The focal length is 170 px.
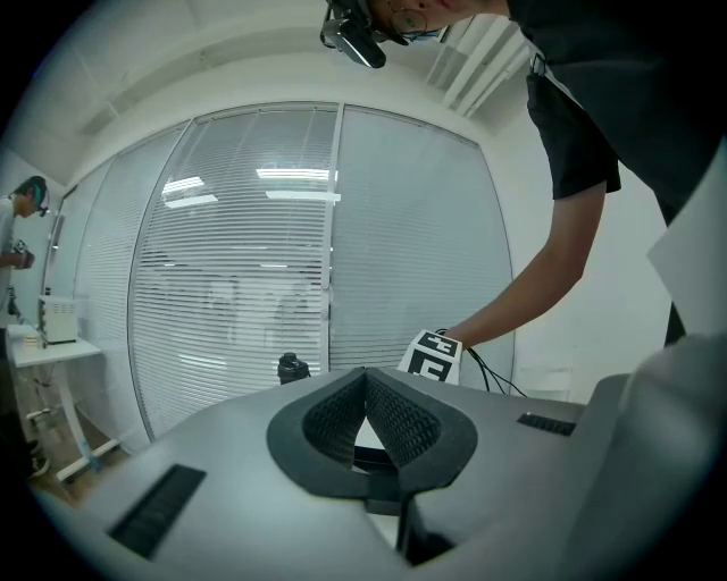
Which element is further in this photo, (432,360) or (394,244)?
(394,244)

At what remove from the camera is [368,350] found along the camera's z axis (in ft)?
2.110

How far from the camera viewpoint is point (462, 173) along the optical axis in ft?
2.914

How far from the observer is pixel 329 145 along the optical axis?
759 mm

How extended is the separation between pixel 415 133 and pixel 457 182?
447mm

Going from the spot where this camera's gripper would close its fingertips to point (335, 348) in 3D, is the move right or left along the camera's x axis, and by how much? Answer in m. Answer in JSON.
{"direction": "left", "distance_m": 0.111}

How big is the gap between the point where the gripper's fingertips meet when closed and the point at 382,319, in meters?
0.569

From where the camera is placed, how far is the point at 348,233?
702 mm

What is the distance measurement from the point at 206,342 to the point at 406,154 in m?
1.349

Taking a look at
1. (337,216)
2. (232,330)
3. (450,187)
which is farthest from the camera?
(450,187)

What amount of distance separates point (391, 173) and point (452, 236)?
45.7cm

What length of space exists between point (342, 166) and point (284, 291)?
66.7 centimetres

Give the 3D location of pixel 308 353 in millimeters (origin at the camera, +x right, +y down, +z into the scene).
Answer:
(-203, 242, 601)

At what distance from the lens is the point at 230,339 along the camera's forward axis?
0.547 meters

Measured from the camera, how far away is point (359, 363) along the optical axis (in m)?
0.629

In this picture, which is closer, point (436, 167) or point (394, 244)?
point (394, 244)

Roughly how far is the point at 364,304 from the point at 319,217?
1.362ft

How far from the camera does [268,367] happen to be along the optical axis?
56.4 cm

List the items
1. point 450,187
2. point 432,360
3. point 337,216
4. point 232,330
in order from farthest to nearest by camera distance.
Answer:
1. point 450,187
2. point 337,216
3. point 232,330
4. point 432,360

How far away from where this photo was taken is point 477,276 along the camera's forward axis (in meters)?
0.782

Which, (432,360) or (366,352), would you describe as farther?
(366,352)

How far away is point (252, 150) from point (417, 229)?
3.170 feet

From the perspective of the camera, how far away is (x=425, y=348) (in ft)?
0.740

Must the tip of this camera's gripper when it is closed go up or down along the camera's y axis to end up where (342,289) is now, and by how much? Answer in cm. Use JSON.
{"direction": "up", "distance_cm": 4.9}

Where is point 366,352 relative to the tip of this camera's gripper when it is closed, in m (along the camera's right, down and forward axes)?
(0.005, 0.194, 0.530)

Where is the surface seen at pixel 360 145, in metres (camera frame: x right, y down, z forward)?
(-0.012, -0.794, 0.788)

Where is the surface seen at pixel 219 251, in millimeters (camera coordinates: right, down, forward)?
(-594, -156, 583)
